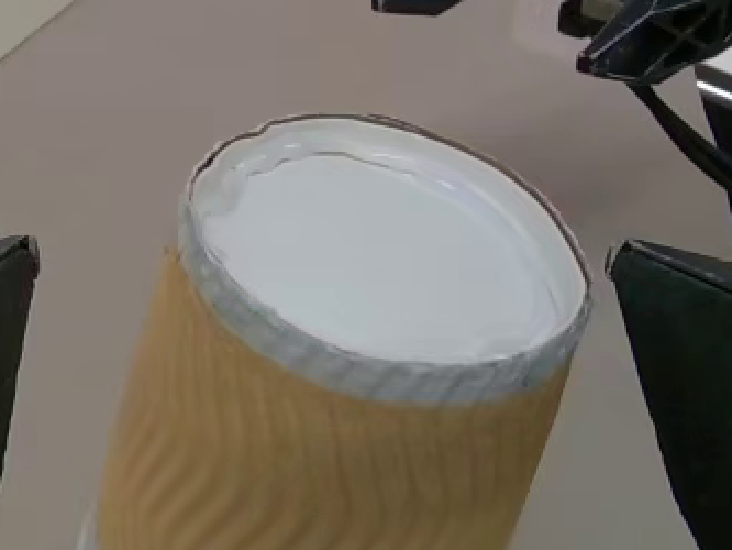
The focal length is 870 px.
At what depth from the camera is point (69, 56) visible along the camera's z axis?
1.471 feet

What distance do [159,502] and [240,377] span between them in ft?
0.095

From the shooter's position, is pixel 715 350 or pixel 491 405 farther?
pixel 491 405

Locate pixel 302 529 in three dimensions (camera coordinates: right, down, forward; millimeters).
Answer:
(-8, 33, 115)

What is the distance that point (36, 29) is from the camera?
0.462 meters

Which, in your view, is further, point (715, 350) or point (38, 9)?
point (38, 9)

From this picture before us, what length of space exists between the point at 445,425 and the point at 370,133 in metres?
0.052

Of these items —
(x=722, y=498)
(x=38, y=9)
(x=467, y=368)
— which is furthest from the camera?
(x=38, y=9)

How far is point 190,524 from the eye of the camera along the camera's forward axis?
0.399 feet

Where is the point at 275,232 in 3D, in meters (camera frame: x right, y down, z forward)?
(-0.012, -0.006, 0.118)

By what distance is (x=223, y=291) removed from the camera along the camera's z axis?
0.109m

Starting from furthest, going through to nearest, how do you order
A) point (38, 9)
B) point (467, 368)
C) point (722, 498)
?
point (38, 9)
point (467, 368)
point (722, 498)

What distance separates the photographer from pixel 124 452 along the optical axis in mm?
133

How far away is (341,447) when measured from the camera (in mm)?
109

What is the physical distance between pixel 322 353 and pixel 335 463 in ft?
0.050

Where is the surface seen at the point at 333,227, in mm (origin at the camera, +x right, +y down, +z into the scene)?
(-5, -7, 122)

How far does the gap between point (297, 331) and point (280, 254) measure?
1.4cm

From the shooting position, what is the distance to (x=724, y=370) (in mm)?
85

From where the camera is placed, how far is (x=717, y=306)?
8.5cm

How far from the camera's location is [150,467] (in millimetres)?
125

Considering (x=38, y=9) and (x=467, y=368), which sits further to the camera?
(x=38, y=9)

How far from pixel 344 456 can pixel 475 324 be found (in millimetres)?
23
